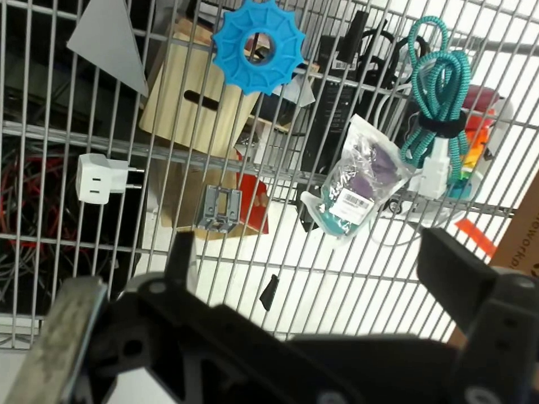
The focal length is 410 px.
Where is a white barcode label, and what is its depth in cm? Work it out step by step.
Pixel: (352, 206)
Endpoints: (345, 220), (358, 194)
Size in pixels = √((358 - 345)² + (220 - 194)²) = 29 px
Real size ≈ 3.3 cm
Depth = focal length · real size / size in pixels = 410 · 3.3 / 29 = 46.7 cm
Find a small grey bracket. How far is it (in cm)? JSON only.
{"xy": [219, 208], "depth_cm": 45.9}
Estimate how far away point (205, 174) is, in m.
0.452
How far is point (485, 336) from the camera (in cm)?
8.7
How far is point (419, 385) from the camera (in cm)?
8.2
